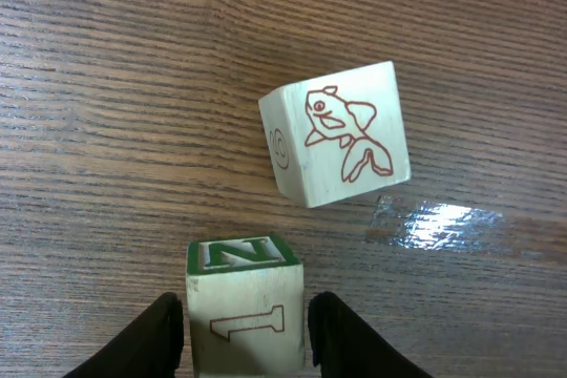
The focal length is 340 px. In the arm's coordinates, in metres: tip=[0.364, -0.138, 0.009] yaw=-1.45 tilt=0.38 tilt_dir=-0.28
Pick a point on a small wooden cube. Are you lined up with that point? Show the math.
Small wooden cube: pixel (331, 114)
Where the gripper would land: (248, 310)
Gap right in the image ~ 0.019 m
Gap up in the image ~ 0.053 m
Image right, in the arm's axes = (cos(yaw), sin(yaw)) = (cos(-1.45), sin(-1.45)) = (0.121, -0.993)
Image up, in the arm's axes = (-sin(yaw), cos(yaw)) = (0.993, 0.121)
Move = gap right * image right + gap up * image up = 0.019 * (0.121, -0.993) + 0.053 * (0.993, 0.121) = (0.055, -0.012) m
Goal = tip + move = (0.364, -0.138) + (0.055, -0.012) = (0.419, -0.150) m
Distance to move = sqrt(0.055**2 + (-0.012)**2) = 0.056 m
Lined up (within 0.02 m)? 0.056 >= 0.02, so no
